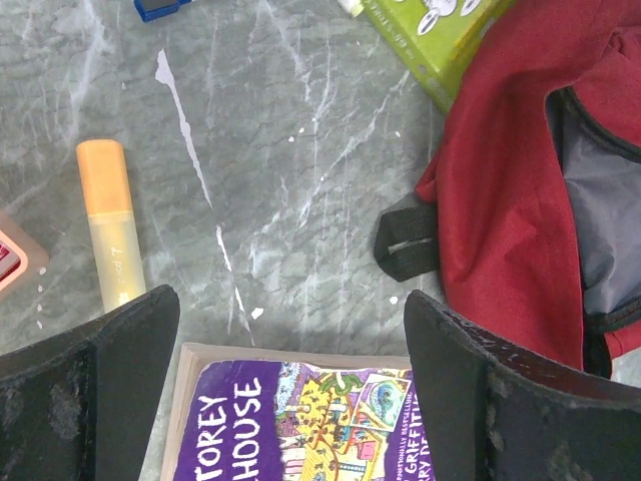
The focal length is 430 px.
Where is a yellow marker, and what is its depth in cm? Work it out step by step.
Position in the image: (100, 157)
Opposite edges: (91, 227), (133, 220)
Span in the image = √((133 − 91)² + (227 − 220)²) = 43 px
True span ≈ 2.2 cm
Distance = focal length × true span ÷ span in the image = 430 × 2.2 ÷ 43 = 22.0 cm
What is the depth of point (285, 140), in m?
0.301
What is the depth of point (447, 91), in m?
0.345
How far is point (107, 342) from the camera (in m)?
0.096
